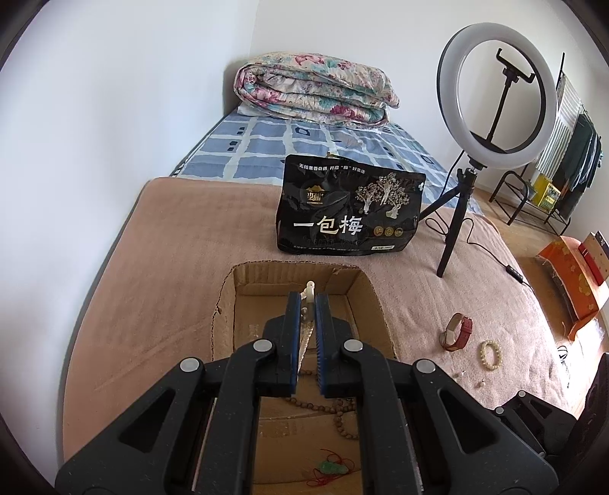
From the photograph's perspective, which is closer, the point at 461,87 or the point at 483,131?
the point at 461,87

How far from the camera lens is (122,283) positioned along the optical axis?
26.5 centimetres

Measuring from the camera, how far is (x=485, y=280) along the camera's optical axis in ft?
1.34

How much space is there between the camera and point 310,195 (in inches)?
12.93

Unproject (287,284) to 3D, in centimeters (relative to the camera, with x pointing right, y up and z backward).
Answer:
(-2.3, -5.7, -29.7)

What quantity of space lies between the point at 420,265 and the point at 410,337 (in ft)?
0.52

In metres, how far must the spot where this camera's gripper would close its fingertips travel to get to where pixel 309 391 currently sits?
0.16

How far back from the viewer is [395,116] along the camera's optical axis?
1.39 meters

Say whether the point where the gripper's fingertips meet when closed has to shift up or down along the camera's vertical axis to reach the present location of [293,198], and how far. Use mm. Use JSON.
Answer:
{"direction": "up", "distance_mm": 93}

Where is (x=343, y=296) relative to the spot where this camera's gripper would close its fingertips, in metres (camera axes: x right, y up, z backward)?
(0.054, -0.044, -0.194)

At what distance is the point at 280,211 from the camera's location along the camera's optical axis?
32.8 centimetres

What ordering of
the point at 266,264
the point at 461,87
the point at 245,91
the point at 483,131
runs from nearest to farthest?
the point at 266,264 < the point at 245,91 < the point at 461,87 < the point at 483,131

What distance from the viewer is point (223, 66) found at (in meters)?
0.70

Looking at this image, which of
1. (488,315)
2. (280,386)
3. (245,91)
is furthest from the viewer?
(245,91)

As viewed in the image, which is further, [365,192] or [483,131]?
[483,131]

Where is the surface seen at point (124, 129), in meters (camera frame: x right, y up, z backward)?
(-0.320, 0.196, -0.286)

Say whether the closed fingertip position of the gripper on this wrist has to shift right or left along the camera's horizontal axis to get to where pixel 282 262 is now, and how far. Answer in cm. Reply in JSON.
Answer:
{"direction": "left", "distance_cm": 2.7}

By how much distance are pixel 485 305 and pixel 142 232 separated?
660 millimetres

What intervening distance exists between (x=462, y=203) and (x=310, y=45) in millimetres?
1320

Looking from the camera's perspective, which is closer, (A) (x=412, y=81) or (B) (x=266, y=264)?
(B) (x=266, y=264)

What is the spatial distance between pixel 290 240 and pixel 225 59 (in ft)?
2.84

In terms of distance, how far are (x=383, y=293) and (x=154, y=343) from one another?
13.13 inches

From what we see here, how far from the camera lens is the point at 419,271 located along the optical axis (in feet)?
1.29

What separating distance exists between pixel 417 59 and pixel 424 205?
128.8cm

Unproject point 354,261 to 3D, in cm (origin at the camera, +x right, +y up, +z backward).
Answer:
(8.2, -3.5, -38.7)

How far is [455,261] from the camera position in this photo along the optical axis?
0.43 m

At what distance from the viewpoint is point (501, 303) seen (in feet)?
1.18
